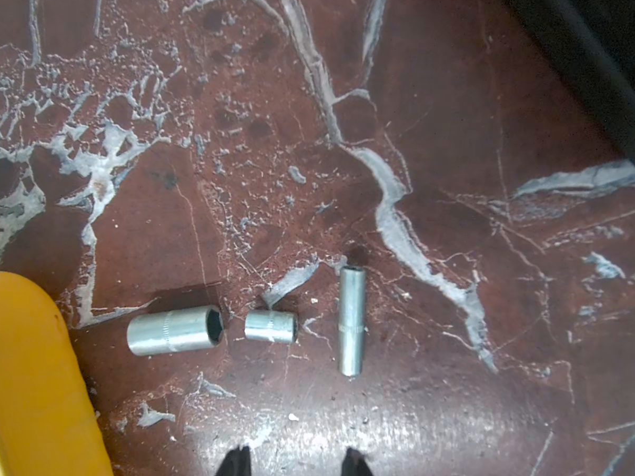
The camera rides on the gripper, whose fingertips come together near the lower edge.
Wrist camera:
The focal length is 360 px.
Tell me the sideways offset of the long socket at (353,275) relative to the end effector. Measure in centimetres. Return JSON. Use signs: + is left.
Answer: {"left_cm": -2.7}
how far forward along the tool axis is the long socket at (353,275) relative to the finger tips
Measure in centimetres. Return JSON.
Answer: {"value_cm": 7.9}
